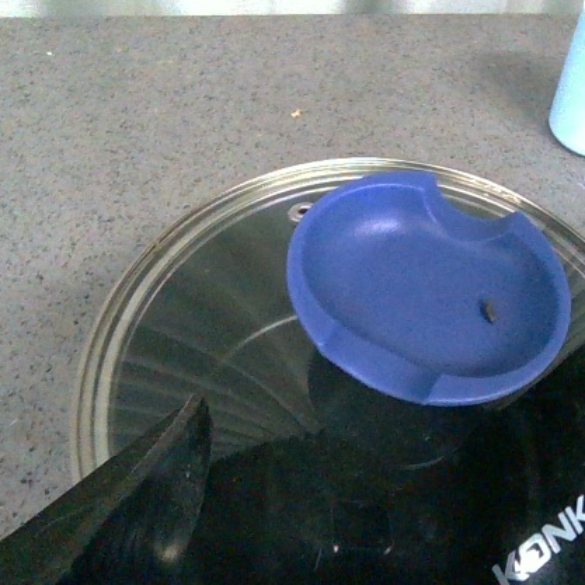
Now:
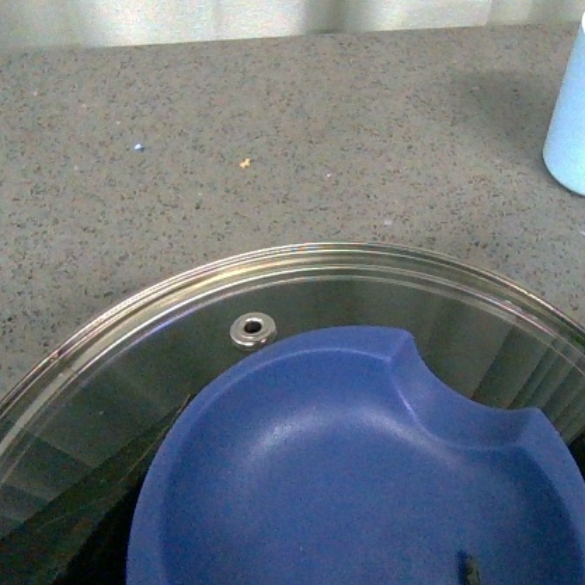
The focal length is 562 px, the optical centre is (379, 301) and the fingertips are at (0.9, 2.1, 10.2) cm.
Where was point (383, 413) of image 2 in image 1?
[422, 223]
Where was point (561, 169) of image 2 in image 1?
[563, 132]
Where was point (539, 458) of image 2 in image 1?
[524, 238]
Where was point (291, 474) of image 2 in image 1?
[371, 255]
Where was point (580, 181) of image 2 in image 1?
[578, 142]
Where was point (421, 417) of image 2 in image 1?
[447, 226]
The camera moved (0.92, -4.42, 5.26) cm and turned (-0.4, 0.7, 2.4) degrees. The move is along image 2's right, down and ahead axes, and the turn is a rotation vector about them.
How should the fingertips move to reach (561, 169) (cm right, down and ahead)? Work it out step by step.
Match in image 1: (563, 132)
Lens distortion: small
Corrected for the turn = (563, 132) rotated by (0.4, -0.7, -2.4) degrees = (549, 121)
Shift in y = 121 - 169 = -48 px
Pixels from centre = 121 - 301 = -180 px
Depth = (focal length * move down - pixels from centre * move ahead) / shift = (562 * (-4.42) - (-180) * 5.26) / (-48) = (-2484.04 - (-946.8)) / (-48) = -1537.24 / (-48) = 32.0 cm
Right of the camera = (x - centre x) * depth / focal length = (561 - 379) * 32.0 / 562 = 10.4 cm
Down from the camera = (y - centre y) * depth / focal length = (169 - 301) * 32.0 / 562 = -7.5 cm
Offset = (right, down, depth) - fingertips = (10.4, -7.5, 32.0) - (0.9, 2.1, 10.2) = (9.5, -9.6, 21.8) cm
Between the fingers? no
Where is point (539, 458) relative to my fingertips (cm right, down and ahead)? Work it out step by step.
Match in image 1: (524, 238)
Lens distortion: small
Corrected for the turn = (524, 238) rotated by (0.4, -0.7, -2.4) degrees = (514, 228)
Shift in y = 228 - 458 = -230 px
Pixels from centre = 228 - 301 = -73 px
Depth = (focal length * move down - pixels from centre * move ahead) / shift = (562 * (-4.42) - (-73) * 5.26) / (-230) = (-2484.04 - (-383.98)) / (-230) = -2100.06 / (-230) = 9.1 cm
Right of the camera = (x - centre x) * depth / focal length = (539 - 379) * 9.1 / 562 = 2.6 cm
Down from the camera = (y - centre y) * depth / focal length = (458 - 301) * 9.1 / 562 = 2.5 cm
Offset = (right, down, depth) - fingertips = (2.6, 2.5, 9.1) - (0.9, 2.1, 10.2) = (1.7, 0.4, -1.1) cm
Between the fingers? yes
